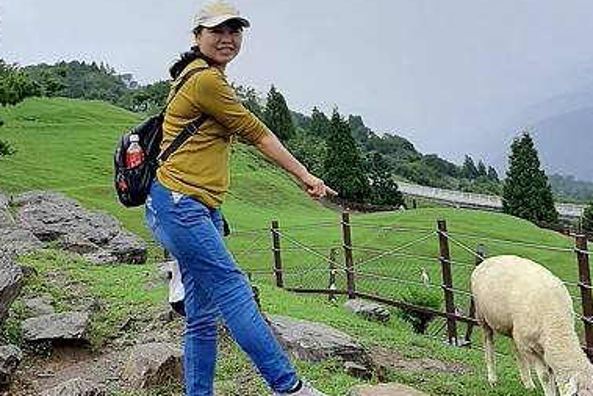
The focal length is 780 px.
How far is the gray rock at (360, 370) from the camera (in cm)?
622.7
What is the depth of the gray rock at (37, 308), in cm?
730.9
